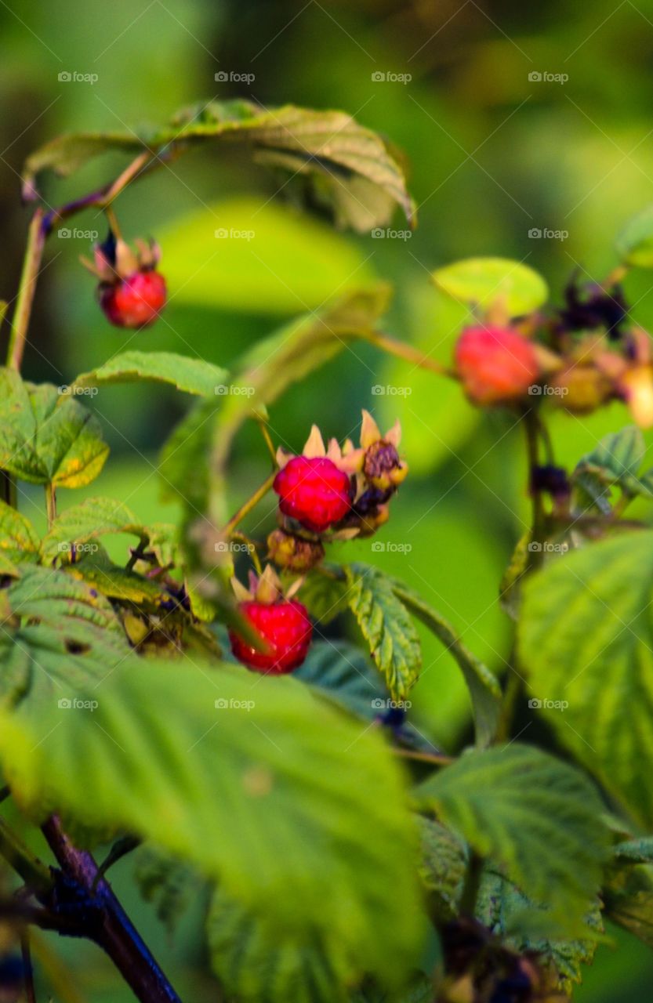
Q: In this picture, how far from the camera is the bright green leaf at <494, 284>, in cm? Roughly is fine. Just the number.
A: 31
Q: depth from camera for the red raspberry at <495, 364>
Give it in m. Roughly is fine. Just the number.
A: 0.27
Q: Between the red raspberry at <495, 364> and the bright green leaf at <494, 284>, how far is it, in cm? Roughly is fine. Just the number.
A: 4
